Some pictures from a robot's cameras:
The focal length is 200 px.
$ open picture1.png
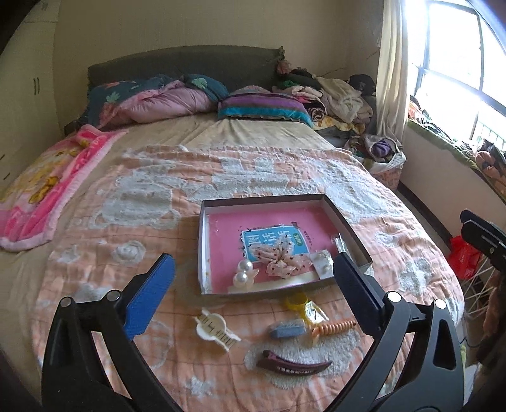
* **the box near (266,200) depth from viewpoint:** 17.7 inches
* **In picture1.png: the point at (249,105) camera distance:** 43.5 inches
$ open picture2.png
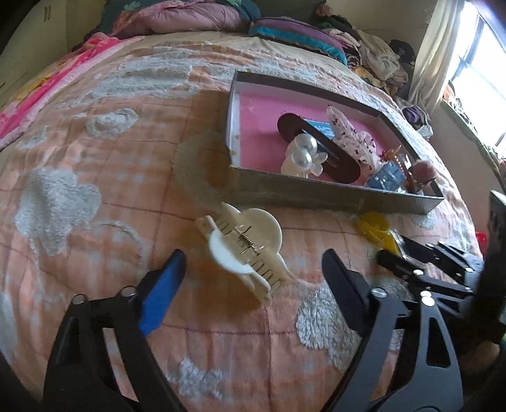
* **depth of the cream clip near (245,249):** 4.0 inches
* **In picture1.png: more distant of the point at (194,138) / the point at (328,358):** The point at (194,138)
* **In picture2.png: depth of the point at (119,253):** 4.3 inches
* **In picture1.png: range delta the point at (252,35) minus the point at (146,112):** 21.4 inches
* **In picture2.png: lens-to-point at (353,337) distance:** 4.3 inches
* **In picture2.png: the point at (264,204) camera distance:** 6.2 inches
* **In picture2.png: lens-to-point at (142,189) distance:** 5.6 inches
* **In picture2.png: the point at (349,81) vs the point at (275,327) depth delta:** 16.2 inches
